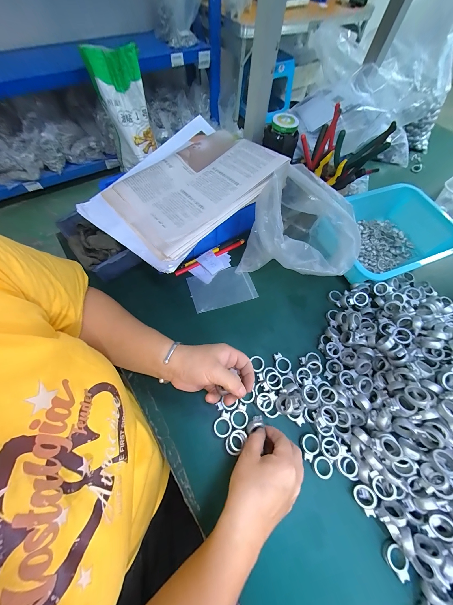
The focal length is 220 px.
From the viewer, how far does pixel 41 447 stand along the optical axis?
0.550 ft

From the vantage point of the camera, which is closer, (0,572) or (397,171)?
(0,572)

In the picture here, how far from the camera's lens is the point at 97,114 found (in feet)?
5.69

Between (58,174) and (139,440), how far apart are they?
2.21 metres

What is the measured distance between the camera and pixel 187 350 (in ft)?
0.93

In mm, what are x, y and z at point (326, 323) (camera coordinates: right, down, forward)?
(188, 39, 407)

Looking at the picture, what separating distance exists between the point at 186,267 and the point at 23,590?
395 mm

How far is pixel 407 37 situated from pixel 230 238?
682mm

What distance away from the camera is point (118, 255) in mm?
385

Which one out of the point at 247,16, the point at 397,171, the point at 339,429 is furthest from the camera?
the point at 247,16

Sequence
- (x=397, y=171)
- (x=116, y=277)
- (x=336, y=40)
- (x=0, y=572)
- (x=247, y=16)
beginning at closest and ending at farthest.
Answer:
(x=0, y=572), (x=116, y=277), (x=336, y=40), (x=397, y=171), (x=247, y=16)

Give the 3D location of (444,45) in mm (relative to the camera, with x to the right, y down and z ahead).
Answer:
(490, -575, 485)

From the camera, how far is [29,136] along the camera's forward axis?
5.561 feet

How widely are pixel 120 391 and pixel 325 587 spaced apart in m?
0.34

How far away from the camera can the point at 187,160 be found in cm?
42.4

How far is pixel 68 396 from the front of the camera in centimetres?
18.9

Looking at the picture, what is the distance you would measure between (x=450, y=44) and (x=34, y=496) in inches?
39.83

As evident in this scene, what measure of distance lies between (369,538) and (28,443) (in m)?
0.41

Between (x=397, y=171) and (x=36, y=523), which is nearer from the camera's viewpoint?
(x=36, y=523)

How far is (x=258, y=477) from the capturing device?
9.22 inches

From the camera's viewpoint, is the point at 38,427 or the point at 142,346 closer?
the point at 38,427

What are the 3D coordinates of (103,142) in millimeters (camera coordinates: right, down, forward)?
(-1060, -1380, 1866)

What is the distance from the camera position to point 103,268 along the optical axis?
380 mm
